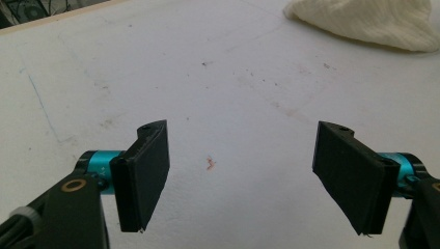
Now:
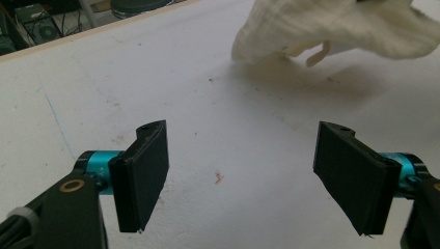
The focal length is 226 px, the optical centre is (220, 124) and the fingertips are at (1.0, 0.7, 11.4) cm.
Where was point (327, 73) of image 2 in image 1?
[323, 60]
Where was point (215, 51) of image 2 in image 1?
[209, 34]
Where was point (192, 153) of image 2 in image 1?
[184, 138]
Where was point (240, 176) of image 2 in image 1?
[232, 163]
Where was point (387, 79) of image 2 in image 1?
[384, 67]
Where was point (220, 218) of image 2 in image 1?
[211, 204]
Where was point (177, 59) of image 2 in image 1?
[170, 42]
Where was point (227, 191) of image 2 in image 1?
[219, 177]
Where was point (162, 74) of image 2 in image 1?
[153, 57]
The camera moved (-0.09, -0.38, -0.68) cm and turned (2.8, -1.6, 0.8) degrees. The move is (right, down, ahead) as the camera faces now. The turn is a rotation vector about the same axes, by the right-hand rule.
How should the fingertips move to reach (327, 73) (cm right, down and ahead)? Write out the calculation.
Match in image 1: (323, 60)
Lens distortion: small
Without the rotation = (323, 60) rotated by (-2.8, 1.6, -0.8) degrees = (329, 70)
Disparity in y = 70 − 73 = -3 px, too small to triangulate
Depth by eye ≈ 28.4 cm
Right of the camera ≈ 13.6 cm
Down from the camera ≈ -6.4 cm
From the fingertips = (right, down, depth) − fingertips = (13.6, -6.4, 28.4) − (1.0, 0.7, 11.4) = (12.6, -7.1, 17.0) cm
Between the fingers? no
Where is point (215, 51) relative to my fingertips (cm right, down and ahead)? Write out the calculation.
Match in image 1: (209, 34)
Lens distortion: small
Without the rotation = (209, 34) rotated by (-2.8, 1.6, -0.8) degrees = (214, 47)
Disparity in y = 47 − 51 = -4 px, too small to triangulate
Depth by eye ≈ 33.3 cm
Right of the camera = (x − centre x) × depth ÷ focal length = (215 − 220) × 33.3 ÷ 226 = -0.7 cm
Down from the camera = (y − centre y) × depth ÷ focal length = (51 − 124) × 33.3 ÷ 226 = -10.8 cm
From the fingertips = (right, down, depth) − fingertips = (-0.7, -10.8, 33.3) − (1.0, 0.7, 11.4) = (-1.7, -11.5, 21.9) cm
Between the fingers? no
